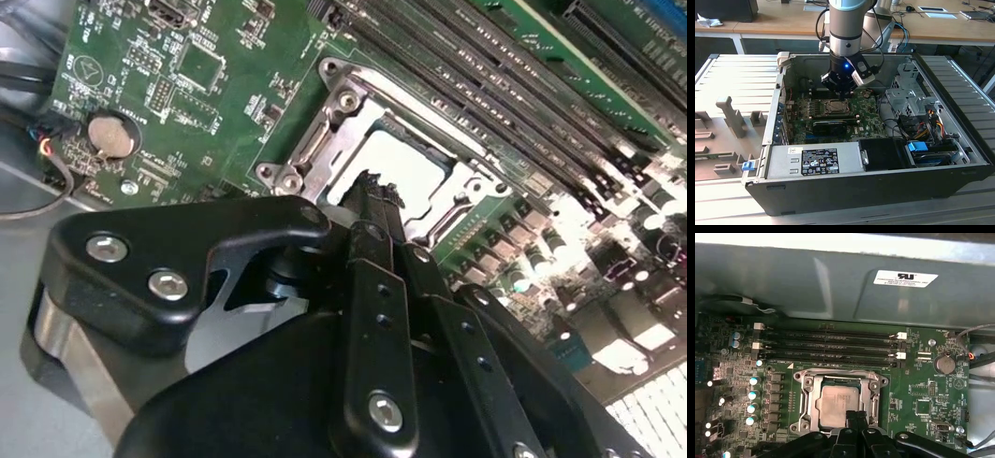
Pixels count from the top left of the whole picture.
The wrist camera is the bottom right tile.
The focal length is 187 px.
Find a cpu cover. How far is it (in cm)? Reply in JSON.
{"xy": [811, 398], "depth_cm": 19.5}
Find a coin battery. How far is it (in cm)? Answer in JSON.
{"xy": [944, 364], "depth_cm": 20.1}
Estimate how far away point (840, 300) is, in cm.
14.1
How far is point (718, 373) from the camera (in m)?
0.199
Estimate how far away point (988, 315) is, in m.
0.155
